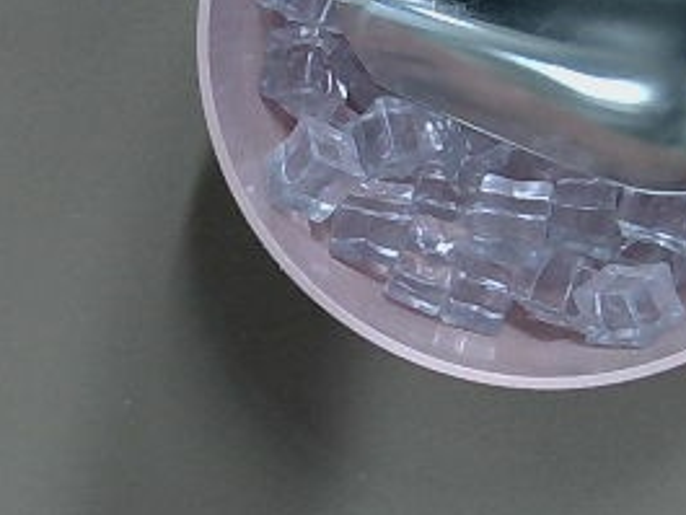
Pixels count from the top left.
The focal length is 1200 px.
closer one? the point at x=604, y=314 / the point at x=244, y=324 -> point at x=604, y=314
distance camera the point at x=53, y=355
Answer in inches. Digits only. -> 17.2
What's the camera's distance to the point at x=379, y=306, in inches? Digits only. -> 14.8
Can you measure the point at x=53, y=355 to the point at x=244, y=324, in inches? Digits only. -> 2.8
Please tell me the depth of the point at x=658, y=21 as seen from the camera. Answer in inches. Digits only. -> 12.8
